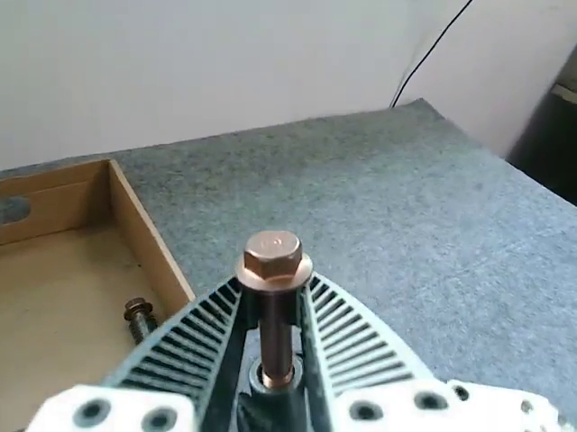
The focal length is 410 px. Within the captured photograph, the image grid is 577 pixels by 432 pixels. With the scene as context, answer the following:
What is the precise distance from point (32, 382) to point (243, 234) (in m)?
0.215

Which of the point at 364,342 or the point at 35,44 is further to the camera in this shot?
the point at 35,44

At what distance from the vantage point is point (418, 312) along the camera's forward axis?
0.375 m

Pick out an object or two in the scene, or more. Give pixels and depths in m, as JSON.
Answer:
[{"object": "copper-coloured bolt", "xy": [273, 259], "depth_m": 0.118}]

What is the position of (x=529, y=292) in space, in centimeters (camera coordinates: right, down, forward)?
(24.7, 8.0, 41.8)

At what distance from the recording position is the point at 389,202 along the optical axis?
1.646ft

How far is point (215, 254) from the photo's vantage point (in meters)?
0.395

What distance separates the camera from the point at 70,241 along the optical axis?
0.381 metres

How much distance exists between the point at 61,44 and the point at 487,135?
34.93 inches

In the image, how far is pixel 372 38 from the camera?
610 millimetres

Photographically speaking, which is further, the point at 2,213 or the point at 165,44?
the point at 165,44

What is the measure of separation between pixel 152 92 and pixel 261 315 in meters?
0.414

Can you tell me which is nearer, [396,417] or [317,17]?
[396,417]

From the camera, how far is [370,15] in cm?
58.2

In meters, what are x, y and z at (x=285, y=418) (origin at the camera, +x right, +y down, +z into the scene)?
(-0.001, 0.069, 0.138)

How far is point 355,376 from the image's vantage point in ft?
0.278

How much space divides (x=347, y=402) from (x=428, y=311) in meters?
0.331

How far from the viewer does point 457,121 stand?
0.856m
